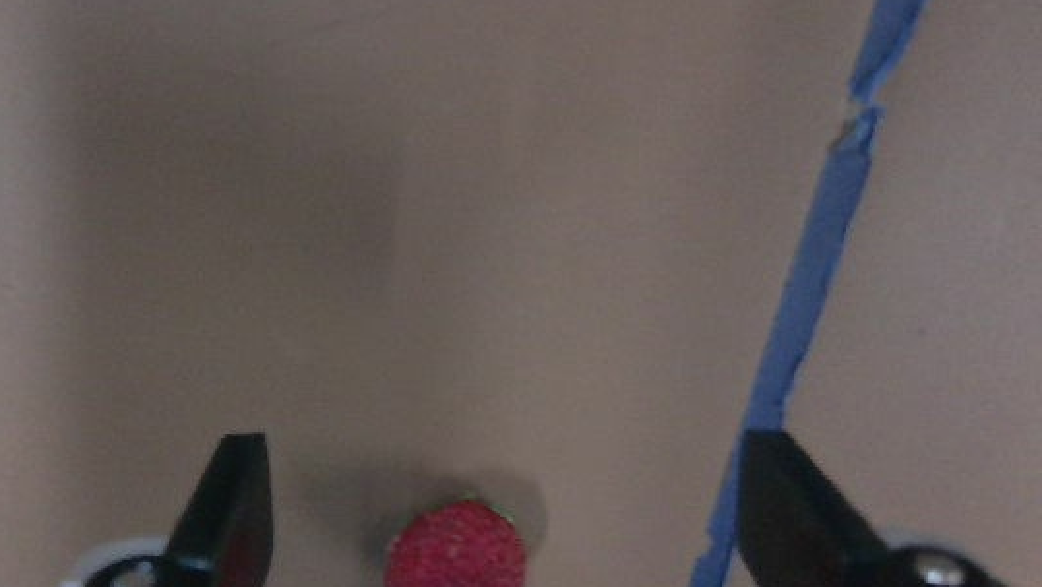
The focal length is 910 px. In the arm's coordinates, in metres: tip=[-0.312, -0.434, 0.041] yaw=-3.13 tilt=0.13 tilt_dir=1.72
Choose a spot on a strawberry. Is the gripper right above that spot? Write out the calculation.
Strawberry: at (454, 576)
Spot straight below the gripper: (489, 358)
Error right in the picture ≈ -0.009 m
Error up in the picture ≈ -0.046 m
Picture right, in the arm's axes = (cos(yaw), sin(yaw)) = (cos(-3.13), sin(-3.13)) = (-1.000, -0.012)
Picture up, in the arm's axes = (-sin(yaw), cos(yaw)) = (0.012, -1.000)
Move = error right × picture right + error up × picture up = -0.009 × (-1.000, -0.012) + (-0.046) × (0.012, -1.000) = (0.008, 0.046) m
Goal = tip + move = (-0.312, -0.434) + (0.008, 0.046) = (-0.304, -0.388) m
Distance to move = √(0.008² + 0.046²) = 0.047 m
Lined up (within 0.02 m)? 0.047 ≥ 0.02, so no
